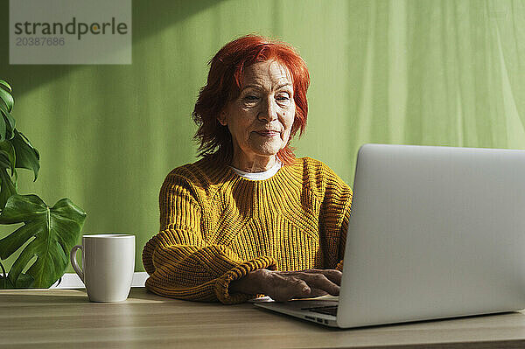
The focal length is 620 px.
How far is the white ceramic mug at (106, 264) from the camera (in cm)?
114.2
